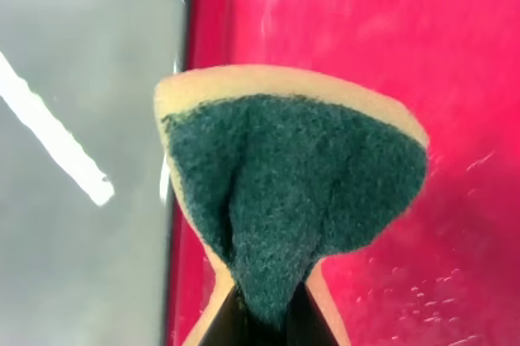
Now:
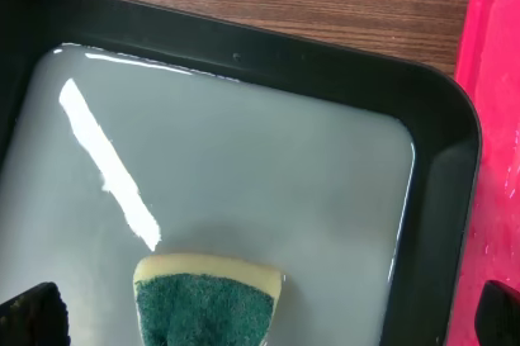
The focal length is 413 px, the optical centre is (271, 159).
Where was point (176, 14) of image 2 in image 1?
out of view
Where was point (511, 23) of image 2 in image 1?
out of view
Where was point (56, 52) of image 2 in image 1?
out of view
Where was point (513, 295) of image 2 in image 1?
on the gripper
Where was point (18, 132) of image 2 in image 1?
out of view
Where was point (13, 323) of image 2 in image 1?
on the gripper
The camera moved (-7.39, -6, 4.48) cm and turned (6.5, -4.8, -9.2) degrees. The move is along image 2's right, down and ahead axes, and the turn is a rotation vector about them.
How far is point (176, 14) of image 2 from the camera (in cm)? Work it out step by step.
Match in image 1: out of view, so can't triangulate
Depth by eye ≈ 14.6 cm
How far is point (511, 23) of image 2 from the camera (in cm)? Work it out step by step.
Match in image 1: out of view, so can't triangulate
Depth by eye ≈ 17.9 cm
